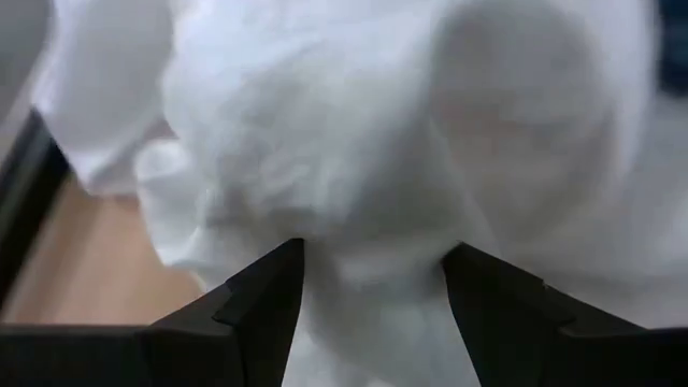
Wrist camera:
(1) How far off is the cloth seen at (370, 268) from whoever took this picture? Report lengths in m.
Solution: 0.104 meters
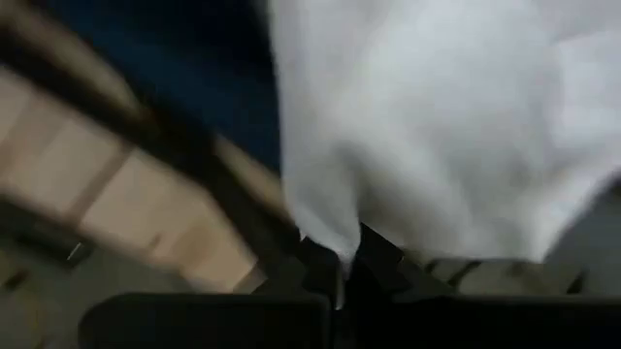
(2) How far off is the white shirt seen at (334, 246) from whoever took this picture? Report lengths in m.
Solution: 0.081 meters
